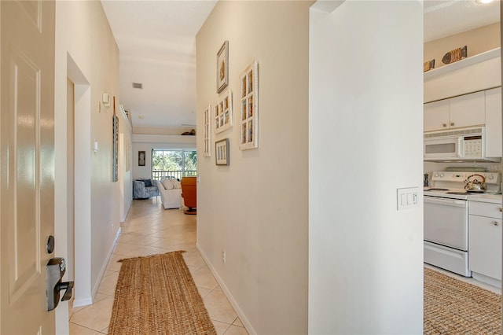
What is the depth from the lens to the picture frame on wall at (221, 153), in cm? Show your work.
Edge pixels: (222, 139), (222, 165)
True size parallel to the image plane ≈ 26.0 cm
Size in pixels = 165 - 139 = 26 px
Focal length ≈ 260 px
Depth = focal length · true size / size in pixels = 260 · 26.0 / 26 = 260.0 cm
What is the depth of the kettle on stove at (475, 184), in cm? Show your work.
Edge pixels: (464, 186), (486, 186)
True size parallel to the image plane ≈ 26.5 cm
Size in pixels = 486 - 464 = 22 px
Depth = focal length · true size / size in pixels = 260 · 26.5 / 22 = 313.2 cm
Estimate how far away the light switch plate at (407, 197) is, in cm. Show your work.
Edge pixels: (406, 187), (406, 209)
True size parallel to the image plane ≈ 13.1 cm
Size in pixels = 209 - 187 = 22 px
Depth = focal length · true size / size in pixels = 260 · 13.1 / 22 = 154.8 cm
